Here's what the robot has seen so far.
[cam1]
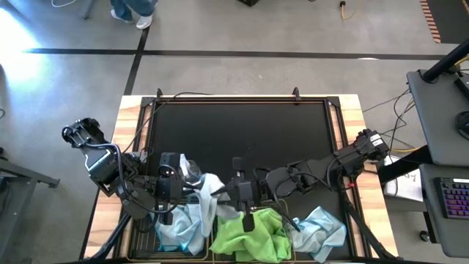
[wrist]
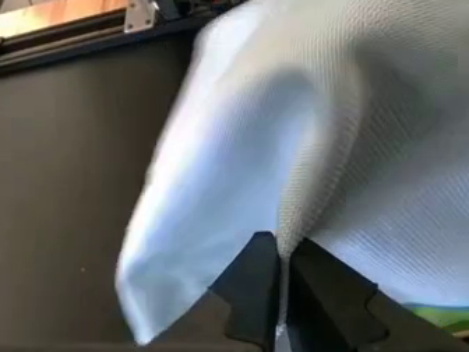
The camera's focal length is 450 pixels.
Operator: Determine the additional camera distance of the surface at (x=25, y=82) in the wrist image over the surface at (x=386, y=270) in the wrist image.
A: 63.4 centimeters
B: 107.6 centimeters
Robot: A
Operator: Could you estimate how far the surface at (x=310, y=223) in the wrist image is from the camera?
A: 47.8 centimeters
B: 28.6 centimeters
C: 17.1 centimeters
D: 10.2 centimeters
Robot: D
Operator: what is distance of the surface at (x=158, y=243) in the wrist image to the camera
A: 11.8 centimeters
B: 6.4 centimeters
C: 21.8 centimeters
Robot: A
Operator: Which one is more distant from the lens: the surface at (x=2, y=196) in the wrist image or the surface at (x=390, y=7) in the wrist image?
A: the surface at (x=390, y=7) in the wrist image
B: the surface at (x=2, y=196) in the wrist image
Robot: B
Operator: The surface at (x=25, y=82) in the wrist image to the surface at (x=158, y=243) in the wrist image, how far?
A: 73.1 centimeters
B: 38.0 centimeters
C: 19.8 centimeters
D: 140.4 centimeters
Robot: A
